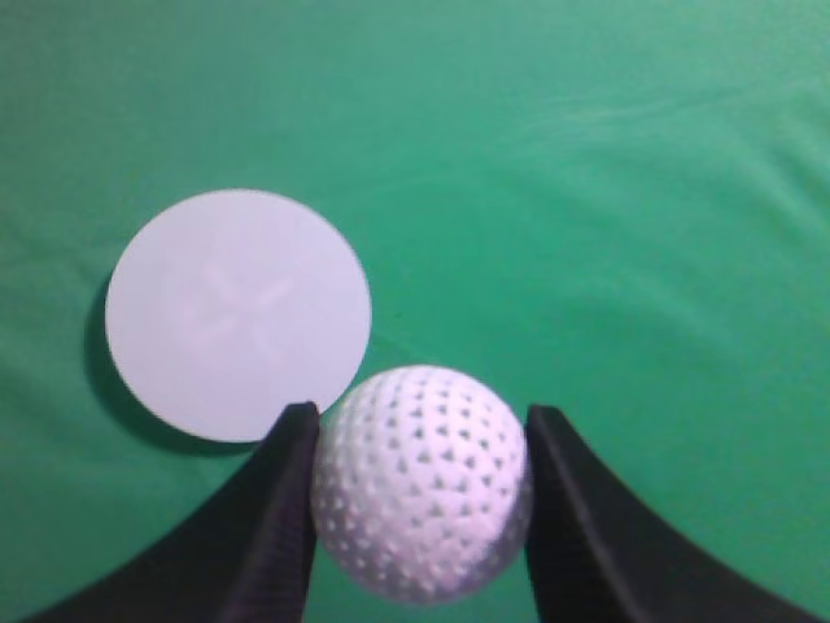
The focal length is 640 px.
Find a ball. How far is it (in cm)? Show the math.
Location: (423, 483)
Edge pixels: (314, 484), (528, 484)
Apparent size = 528 - 314 = 214 px
Physical size ≈ 3.5 cm
Depth = focal length * physical size / apparent size = 640 * 3.5 / 214 = 10.5 cm
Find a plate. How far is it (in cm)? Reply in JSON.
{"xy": [237, 314], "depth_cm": 30.3}
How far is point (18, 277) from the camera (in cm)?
31.1
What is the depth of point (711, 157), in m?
0.310
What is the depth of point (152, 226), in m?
0.303
